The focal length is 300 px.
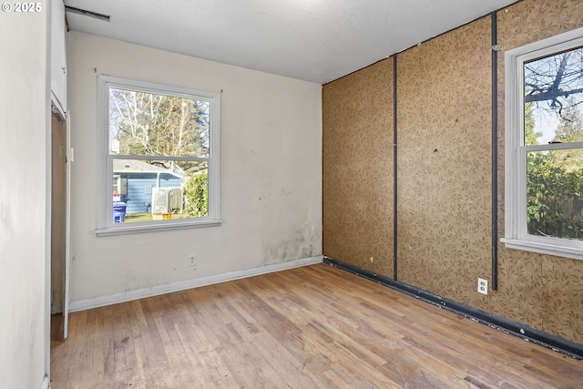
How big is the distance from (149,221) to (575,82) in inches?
159

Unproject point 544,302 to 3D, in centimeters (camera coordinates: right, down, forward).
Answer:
(196, 84, 230)

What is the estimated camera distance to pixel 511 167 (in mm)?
2463

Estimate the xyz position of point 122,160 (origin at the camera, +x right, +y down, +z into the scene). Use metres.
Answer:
(-1.81, -0.36, 3.16)

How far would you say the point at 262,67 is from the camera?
3.85m

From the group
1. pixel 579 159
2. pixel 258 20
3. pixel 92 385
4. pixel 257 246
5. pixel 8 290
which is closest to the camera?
pixel 8 290

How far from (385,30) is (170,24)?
2.04m

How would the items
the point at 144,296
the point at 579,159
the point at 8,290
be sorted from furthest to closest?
the point at 144,296, the point at 579,159, the point at 8,290

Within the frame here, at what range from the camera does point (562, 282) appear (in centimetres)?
221

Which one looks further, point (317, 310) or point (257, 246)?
point (257, 246)

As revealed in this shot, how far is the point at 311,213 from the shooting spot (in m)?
4.53

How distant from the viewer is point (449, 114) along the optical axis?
2.91 meters

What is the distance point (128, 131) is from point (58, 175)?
31.7 inches

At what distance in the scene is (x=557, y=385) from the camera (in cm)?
183

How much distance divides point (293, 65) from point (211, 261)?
2670mm

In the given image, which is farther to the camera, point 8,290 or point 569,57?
point 569,57

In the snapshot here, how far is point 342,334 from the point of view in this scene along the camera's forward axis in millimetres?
2449

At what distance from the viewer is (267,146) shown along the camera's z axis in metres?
4.08

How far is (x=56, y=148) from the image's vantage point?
2617 millimetres

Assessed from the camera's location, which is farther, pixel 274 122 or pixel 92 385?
pixel 274 122

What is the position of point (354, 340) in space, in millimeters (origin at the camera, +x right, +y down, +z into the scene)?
(506, 1164, 2361)

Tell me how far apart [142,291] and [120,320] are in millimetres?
530

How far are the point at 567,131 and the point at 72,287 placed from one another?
14.7ft
